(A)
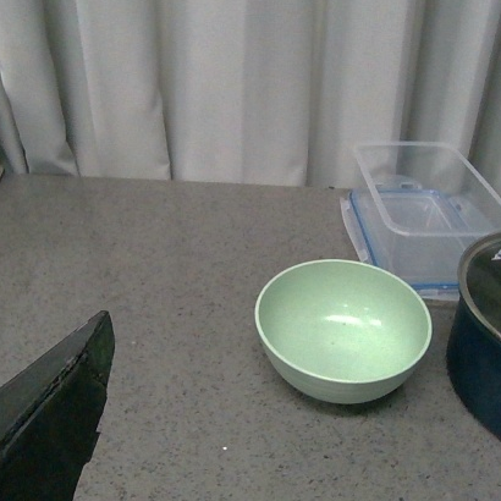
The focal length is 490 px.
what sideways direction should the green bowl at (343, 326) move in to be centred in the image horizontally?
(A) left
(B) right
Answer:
A
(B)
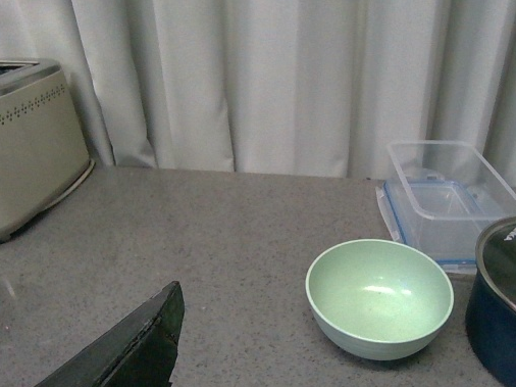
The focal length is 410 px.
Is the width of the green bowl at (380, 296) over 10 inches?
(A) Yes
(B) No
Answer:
B
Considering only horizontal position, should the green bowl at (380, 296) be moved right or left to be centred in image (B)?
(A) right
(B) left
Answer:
B
